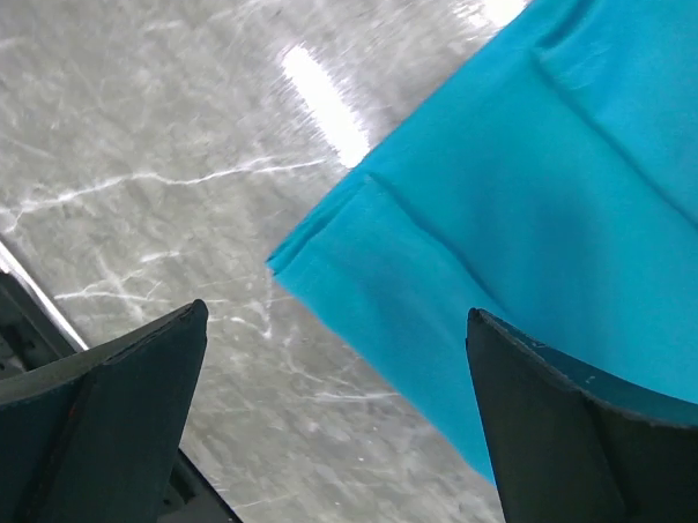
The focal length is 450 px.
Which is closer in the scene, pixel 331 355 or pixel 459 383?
pixel 459 383

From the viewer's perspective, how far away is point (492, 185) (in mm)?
188

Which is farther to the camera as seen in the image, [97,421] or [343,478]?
[343,478]

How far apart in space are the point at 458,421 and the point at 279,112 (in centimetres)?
17.1

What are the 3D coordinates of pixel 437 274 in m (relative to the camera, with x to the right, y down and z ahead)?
(0.040, 0.006, 0.203)

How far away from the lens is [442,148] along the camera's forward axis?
188mm

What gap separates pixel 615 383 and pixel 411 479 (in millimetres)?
206

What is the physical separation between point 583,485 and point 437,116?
0.147 metres

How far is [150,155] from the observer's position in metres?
0.229

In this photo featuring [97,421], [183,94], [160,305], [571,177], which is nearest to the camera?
[97,421]

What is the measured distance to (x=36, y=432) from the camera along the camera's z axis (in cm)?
7.1

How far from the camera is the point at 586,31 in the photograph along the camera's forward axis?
15.4 cm

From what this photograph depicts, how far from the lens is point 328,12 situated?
0.601 feet

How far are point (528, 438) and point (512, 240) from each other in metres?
0.113

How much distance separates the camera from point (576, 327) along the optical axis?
201mm

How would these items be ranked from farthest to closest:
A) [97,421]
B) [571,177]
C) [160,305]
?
[160,305], [571,177], [97,421]

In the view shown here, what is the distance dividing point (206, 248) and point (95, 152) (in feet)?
0.252

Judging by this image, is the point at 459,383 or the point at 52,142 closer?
the point at 459,383

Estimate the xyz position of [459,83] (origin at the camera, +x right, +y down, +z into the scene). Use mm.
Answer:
(43, -70, 177)

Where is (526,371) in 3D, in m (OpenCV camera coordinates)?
(0.039, 0.024, 0.098)

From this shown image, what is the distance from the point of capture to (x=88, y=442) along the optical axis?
85 mm

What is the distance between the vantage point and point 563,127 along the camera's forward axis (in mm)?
174

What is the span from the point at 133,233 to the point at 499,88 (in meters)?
0.200
